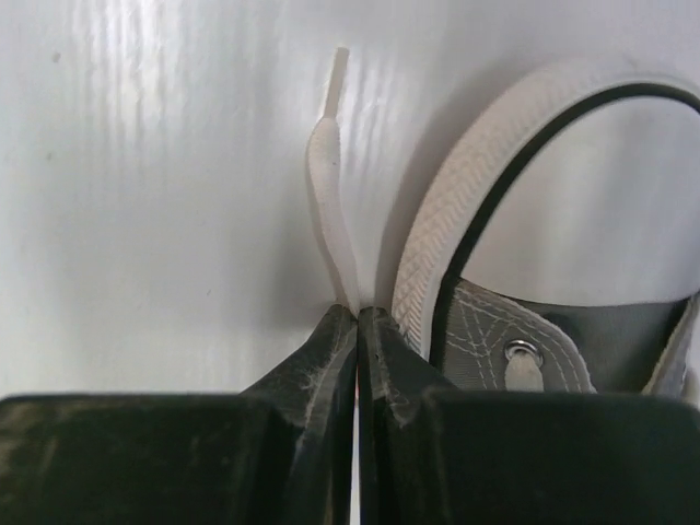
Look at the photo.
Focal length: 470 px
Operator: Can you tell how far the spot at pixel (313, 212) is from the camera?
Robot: 13.8 centimetres.
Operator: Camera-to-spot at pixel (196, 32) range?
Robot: 11.8 centimetres.
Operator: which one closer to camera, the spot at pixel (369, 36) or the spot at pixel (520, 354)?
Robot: The spot at pixel (369, 36).
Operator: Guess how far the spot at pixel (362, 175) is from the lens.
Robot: 13.6 centimetres.
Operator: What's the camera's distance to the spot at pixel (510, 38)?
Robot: 13.0 centimetres.
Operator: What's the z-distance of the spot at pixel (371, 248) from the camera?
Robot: 14.3 centimetres.
